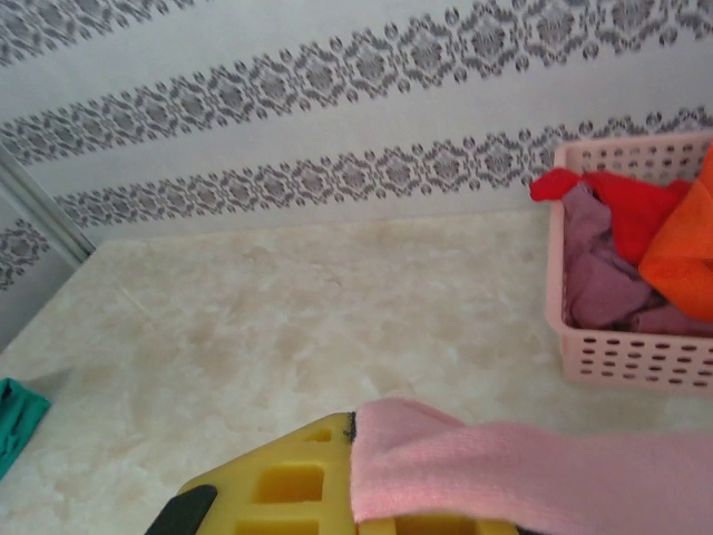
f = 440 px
1. So how far away from us is the spot at (326, 262) in this picture? Use inches. No need to be exact.
Around 23 in.
2. Estimate the distance from the camera to the mauve t-shirt at (607, 284). Use inches. No need to be exact.
About 13 in from the camera.
3. From this vantage point, how far off is the spot at (339, 308)? Use inches. No need to be exact.
Around 20 in.
4. How far from the camera would you say the spot at (488, 46) is? Use inches. No need to be exact.
It's about 16 in away.
5. Give the depth of the spot at (626, 349) relative to the camera. Use inches. No need to be exact.
It's roughly 12 in from the lens.
6. From the camera, how far is the spot at (93, 140)? Use inches. No need to be exact.
Roughly 25 in from the viewpoint.
